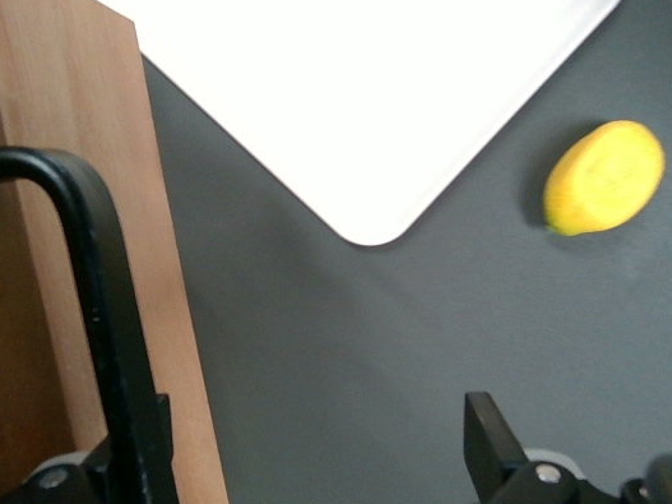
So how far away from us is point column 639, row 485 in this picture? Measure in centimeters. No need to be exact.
Maybe 9 cm.
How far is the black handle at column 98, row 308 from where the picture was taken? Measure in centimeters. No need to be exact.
Around 11 cm.
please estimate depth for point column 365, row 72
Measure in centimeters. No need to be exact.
The camera is 35 cm from point column 365, row 72.
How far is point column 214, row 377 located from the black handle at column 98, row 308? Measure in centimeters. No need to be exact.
The distance is about 32 cm.
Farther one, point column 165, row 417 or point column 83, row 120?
Point column 83, row 120.
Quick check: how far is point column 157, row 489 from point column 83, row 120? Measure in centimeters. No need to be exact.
It comes to 13 cm.
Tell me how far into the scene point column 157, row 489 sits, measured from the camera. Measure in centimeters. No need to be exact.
Its depth is about 12 cm.
